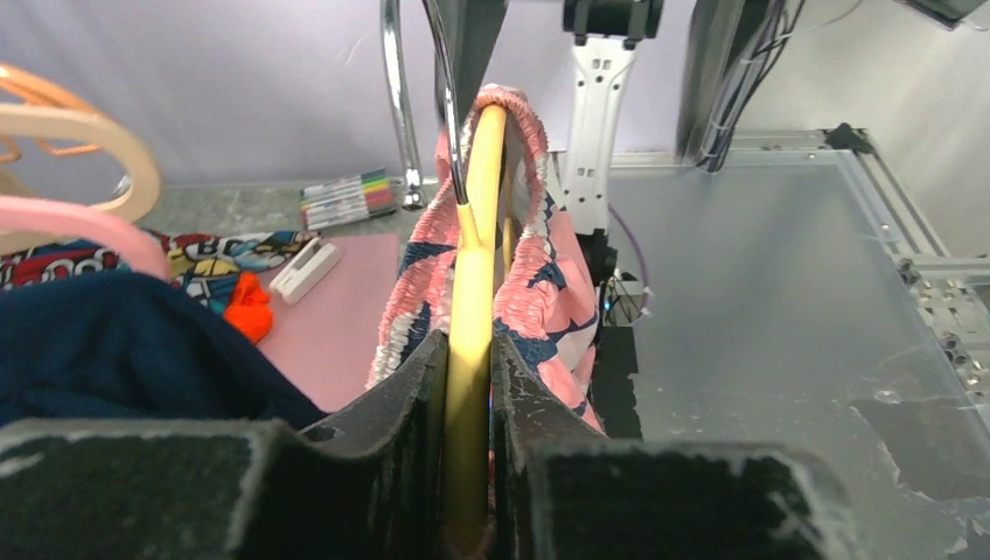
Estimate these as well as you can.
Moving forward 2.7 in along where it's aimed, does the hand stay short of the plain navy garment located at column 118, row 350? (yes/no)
no
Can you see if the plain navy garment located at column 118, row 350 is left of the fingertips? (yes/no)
yes
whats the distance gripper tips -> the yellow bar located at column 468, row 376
Around 2.7 cm, I'd say.
